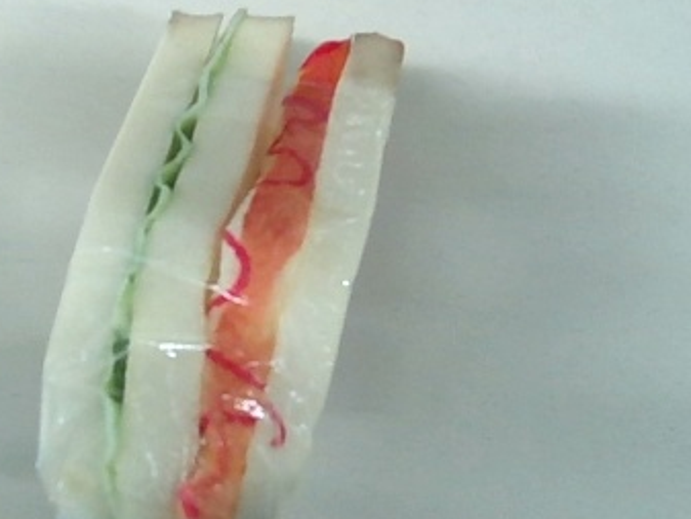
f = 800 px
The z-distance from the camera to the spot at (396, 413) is 266 millimeters.
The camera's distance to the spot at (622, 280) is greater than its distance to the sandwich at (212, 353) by 143 millimeters.
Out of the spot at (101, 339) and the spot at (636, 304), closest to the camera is the spot at (101, 339).
